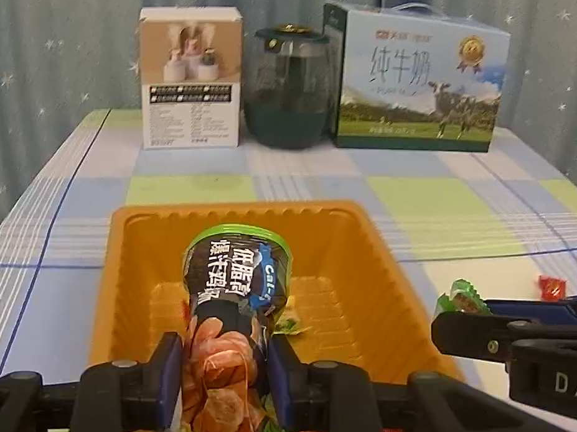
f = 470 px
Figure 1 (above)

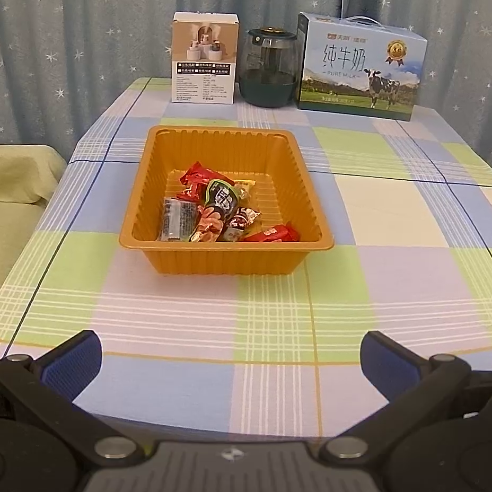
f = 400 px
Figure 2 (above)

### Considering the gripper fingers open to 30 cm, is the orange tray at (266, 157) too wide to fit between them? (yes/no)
no

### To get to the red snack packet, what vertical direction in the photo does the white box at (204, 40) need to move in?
down

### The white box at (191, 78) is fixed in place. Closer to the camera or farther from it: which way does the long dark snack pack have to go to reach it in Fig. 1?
farther

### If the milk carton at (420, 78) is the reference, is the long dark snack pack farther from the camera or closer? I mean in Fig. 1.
closer

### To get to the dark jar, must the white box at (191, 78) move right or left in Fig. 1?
right

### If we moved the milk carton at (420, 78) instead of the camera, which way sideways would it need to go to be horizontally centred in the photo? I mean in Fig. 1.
left

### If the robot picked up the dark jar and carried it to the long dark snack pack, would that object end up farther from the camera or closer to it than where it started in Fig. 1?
closer

